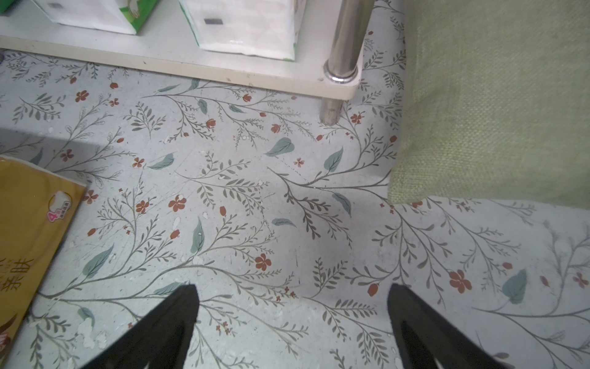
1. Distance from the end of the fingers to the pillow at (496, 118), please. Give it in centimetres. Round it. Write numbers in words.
Sixteen centimetres
